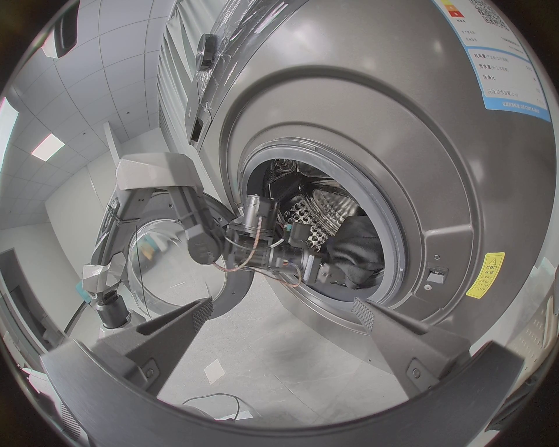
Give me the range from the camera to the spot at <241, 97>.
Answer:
15.4 centimetres.
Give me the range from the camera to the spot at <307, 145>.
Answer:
14.0 centimetres.
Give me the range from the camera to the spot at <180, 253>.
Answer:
36.5 centimetres.
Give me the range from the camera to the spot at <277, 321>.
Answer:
61.8 centimetres.
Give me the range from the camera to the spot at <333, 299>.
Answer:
28.1 centimetres.
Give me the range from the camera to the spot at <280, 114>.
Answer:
14.4 centimetres.
